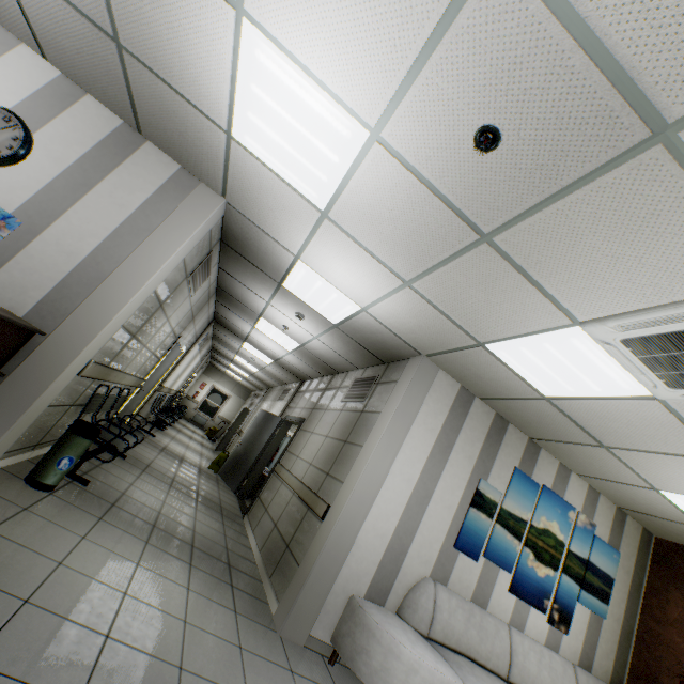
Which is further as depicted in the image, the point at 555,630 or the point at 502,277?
the point at 555,630

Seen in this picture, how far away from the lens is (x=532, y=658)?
4.03 metres

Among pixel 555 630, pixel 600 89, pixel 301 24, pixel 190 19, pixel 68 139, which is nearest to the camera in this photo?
pixel 600 89

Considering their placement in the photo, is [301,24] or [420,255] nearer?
[301,24]

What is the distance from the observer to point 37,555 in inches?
93.0

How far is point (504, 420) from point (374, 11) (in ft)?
15.0

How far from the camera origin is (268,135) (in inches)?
103

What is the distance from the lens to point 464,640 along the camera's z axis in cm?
369

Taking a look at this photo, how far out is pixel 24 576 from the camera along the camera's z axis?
2115mm

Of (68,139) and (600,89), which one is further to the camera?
(68,139)

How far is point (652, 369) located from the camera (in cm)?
248

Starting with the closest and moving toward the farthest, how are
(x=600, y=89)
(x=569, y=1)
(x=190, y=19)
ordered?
(x=569, y=1), (x=600, y=89), (x=190, y=19)

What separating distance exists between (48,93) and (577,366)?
555cm

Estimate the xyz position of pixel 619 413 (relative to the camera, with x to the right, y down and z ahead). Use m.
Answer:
(2.61, 0.67, 3.22)

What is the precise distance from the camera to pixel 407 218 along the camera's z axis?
102 inches

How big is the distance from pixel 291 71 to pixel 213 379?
19938 millimetres

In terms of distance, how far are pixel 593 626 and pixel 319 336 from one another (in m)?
5.71

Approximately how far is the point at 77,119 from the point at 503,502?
647 centimetres

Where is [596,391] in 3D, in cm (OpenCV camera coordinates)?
(233, 45, 313)

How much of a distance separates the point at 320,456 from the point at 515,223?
13.8 ft

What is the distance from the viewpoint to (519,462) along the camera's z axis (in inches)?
185

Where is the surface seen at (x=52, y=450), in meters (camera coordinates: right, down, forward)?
(-2.75, 1.03, 3.26)

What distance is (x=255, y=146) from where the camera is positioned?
2797 mm
